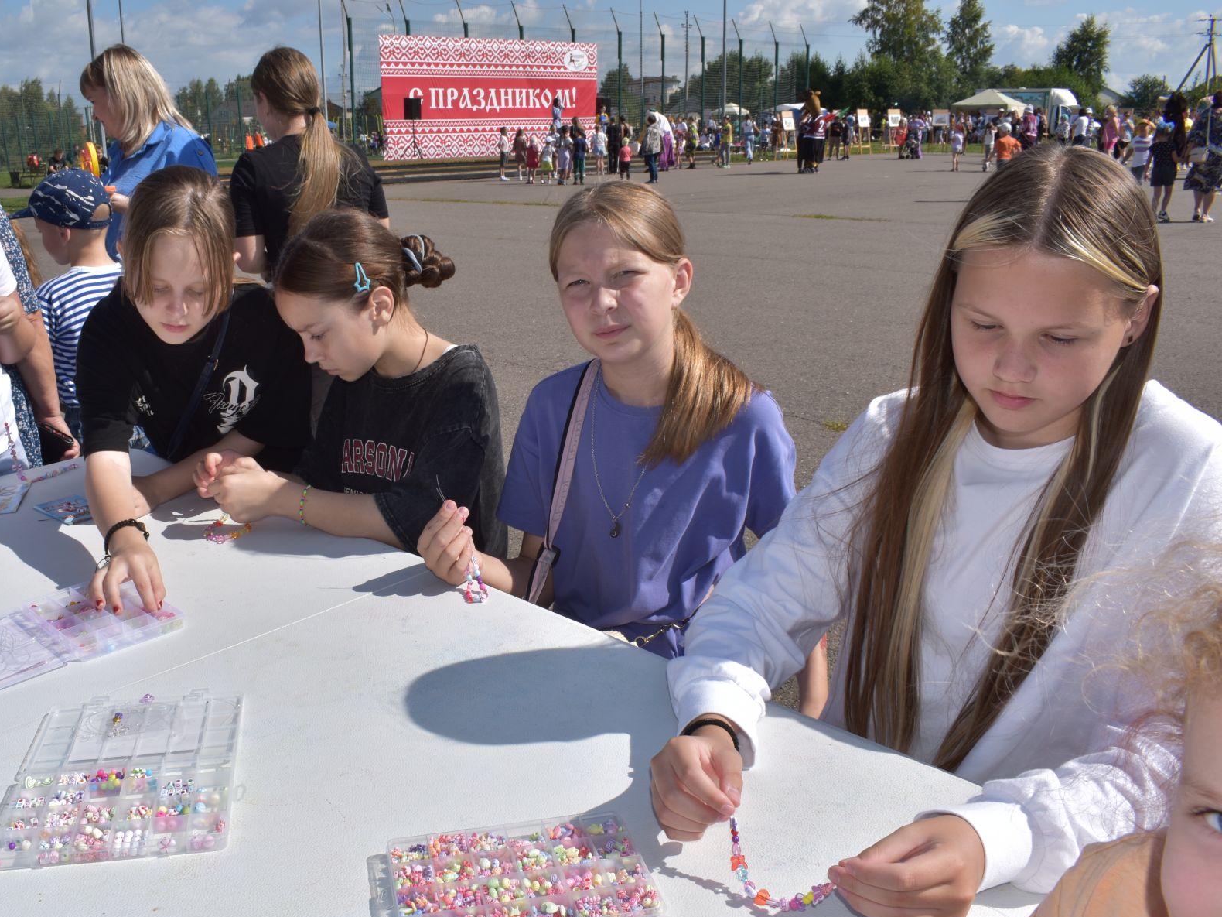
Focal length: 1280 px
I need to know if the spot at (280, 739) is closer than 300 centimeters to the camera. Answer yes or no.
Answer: yes
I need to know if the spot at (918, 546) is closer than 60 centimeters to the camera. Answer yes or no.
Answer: no
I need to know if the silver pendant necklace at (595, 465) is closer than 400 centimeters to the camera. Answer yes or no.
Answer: yes
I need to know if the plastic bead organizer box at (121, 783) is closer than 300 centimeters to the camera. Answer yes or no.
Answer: yes
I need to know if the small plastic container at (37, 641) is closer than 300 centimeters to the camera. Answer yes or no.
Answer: yes
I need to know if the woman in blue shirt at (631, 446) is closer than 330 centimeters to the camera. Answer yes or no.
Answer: yes
